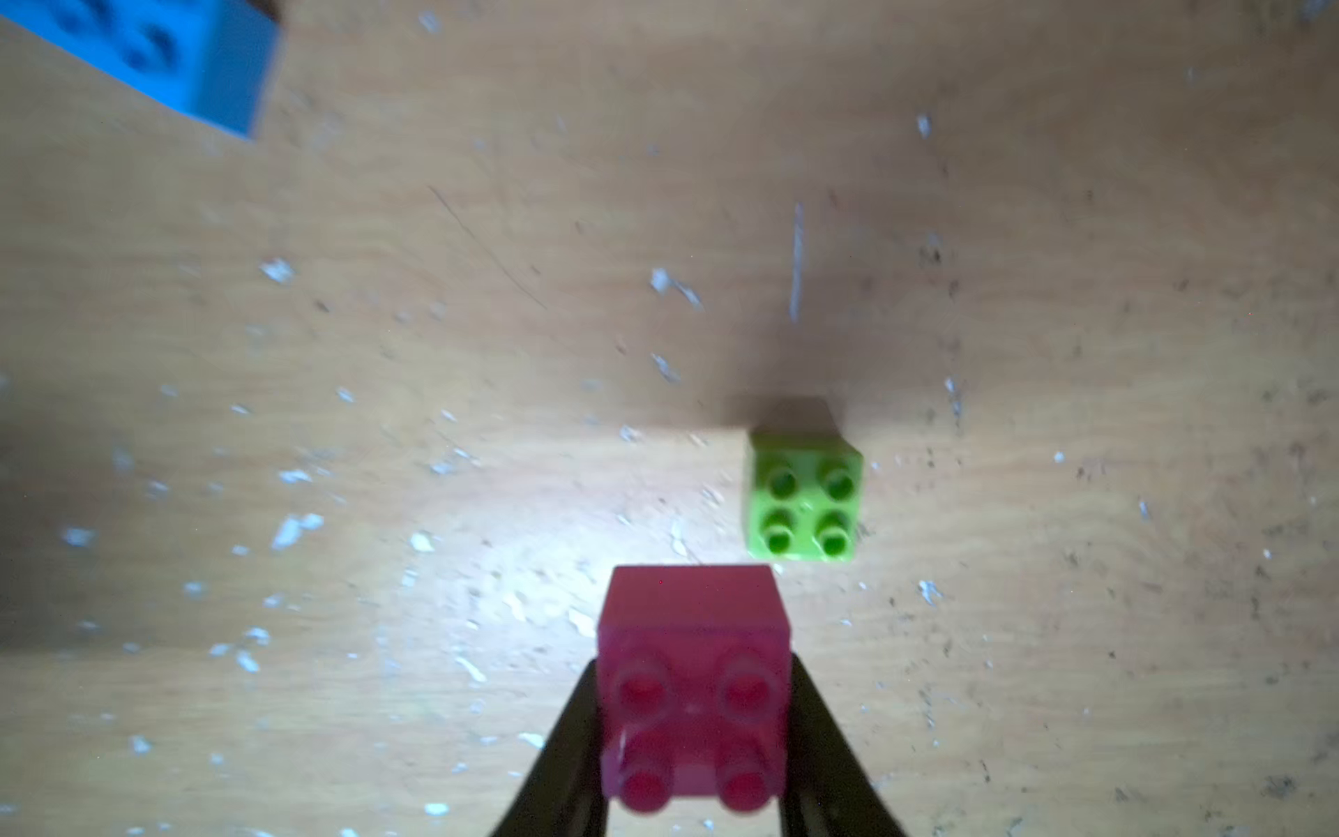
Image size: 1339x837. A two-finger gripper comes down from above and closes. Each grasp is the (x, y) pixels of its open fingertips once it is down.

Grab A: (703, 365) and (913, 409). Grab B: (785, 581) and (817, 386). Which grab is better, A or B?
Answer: B

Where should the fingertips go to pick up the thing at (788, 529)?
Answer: [[707, 483], [878, 488]]

